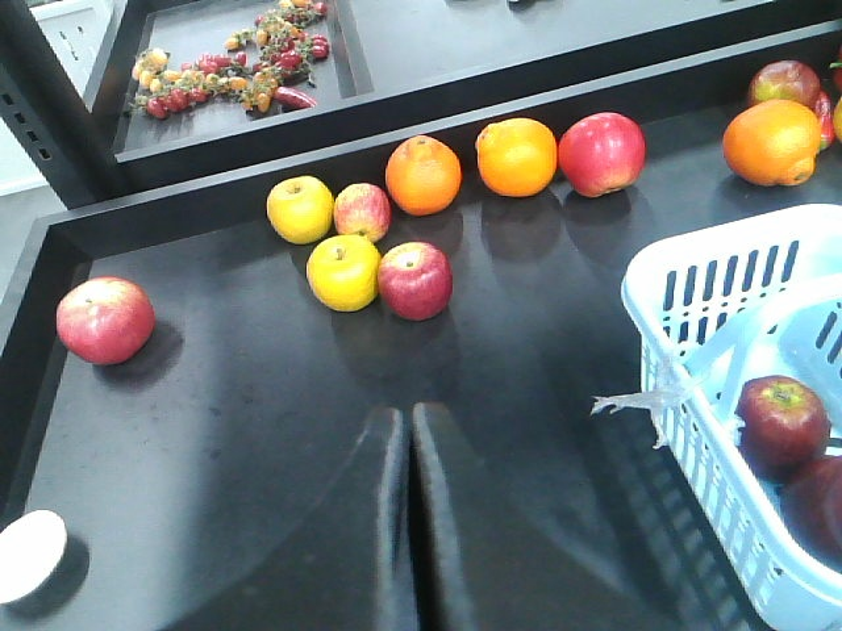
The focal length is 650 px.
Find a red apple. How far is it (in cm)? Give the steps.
Pixel: (107, 316)
Opposite edges: (74, 288), (137, 350)
Span in pixels = √((137 - 74)² + (350 - 288)²) = 88 px
Actual span ≈ 8.9 cm
Distance = focal length × actual span / span in pixels = 650 × 8.9 / 88 = 65.7 cm
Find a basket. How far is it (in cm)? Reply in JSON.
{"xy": [700, 305], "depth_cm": 53.7}
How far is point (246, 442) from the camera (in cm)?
61.4
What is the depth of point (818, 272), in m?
0.515
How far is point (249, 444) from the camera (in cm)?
61.2
